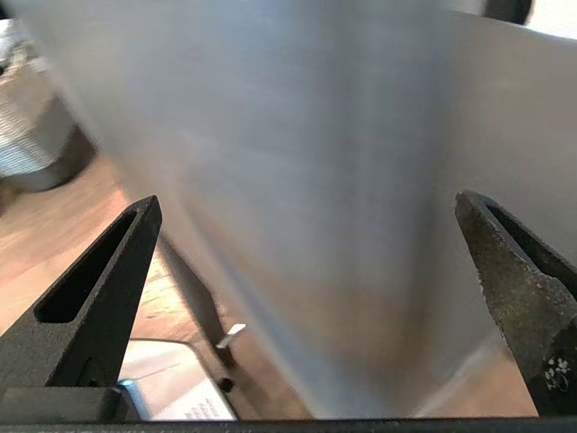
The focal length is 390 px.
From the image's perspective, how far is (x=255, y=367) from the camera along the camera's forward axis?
0.788 m

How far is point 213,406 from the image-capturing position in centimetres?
54.1

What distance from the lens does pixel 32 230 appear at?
3.830 ft

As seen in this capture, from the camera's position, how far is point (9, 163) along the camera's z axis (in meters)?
1.143

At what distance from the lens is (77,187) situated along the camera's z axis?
1251 mm

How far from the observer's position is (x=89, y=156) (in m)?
1.301
